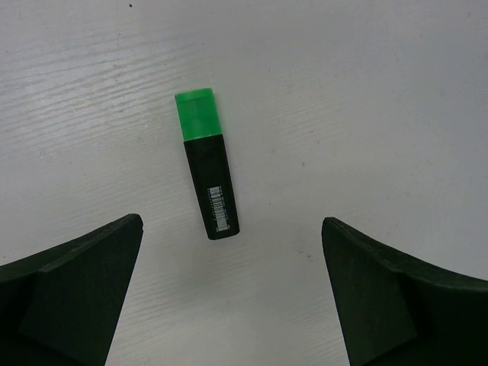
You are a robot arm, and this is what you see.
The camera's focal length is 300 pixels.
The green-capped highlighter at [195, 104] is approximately 2.6 cm in width.
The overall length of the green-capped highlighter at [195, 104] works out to 10.3 cm.
